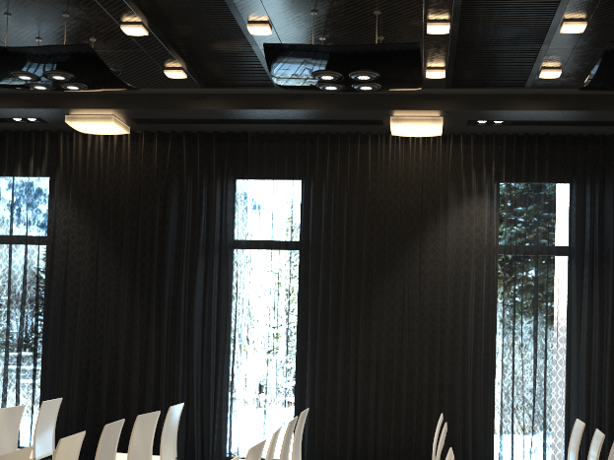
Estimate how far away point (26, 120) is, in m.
8.978
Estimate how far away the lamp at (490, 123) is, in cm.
849.0
